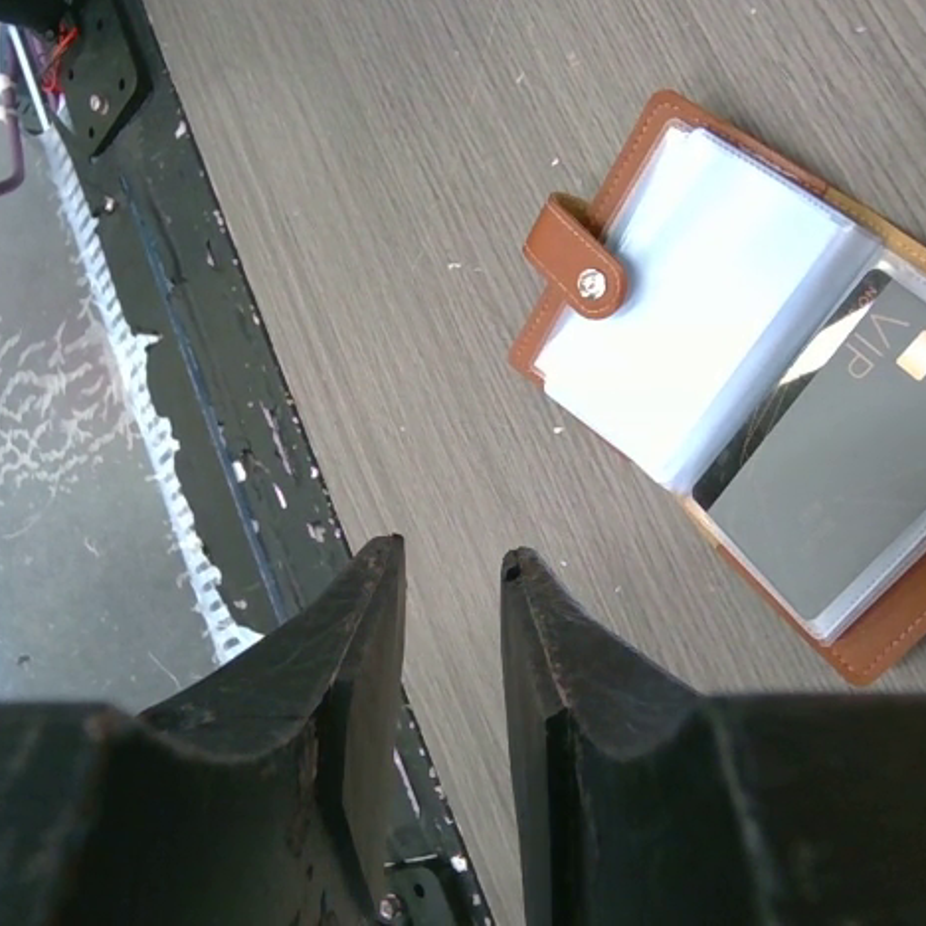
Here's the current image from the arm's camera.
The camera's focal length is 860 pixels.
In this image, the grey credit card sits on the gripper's right.
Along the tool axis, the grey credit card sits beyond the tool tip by 68 millimetres.
